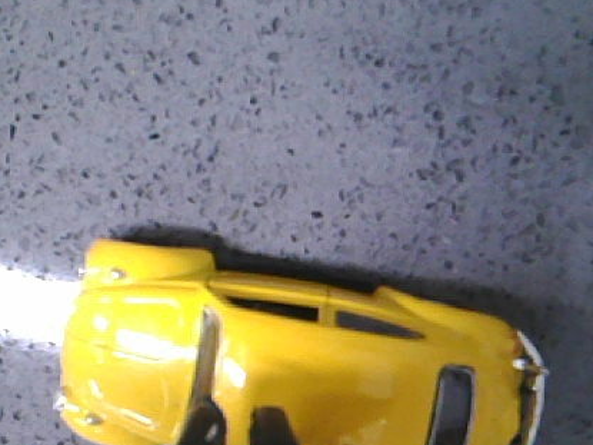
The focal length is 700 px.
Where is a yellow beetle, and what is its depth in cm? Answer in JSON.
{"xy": [409, 397], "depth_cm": 13.8}
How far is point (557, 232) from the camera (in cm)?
16.6
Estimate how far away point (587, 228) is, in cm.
16.5
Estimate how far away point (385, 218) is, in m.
0.17
